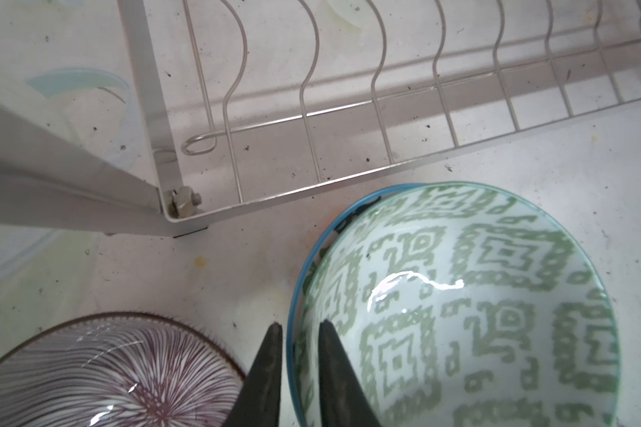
Input: fingertips—the green patterned bowl at column 464, row 309 distance in cm? Number only.
Output: 9.5
Input: What's the along-axis gap between the gripper tips and the purple striped bowl at column 106, row 373 in cm? Number only.
Output: 1.4
Input: What left-right shift would put the TCP in line with the purple striped bowl at column 106, row 373 in cm?
Output: left 9.0
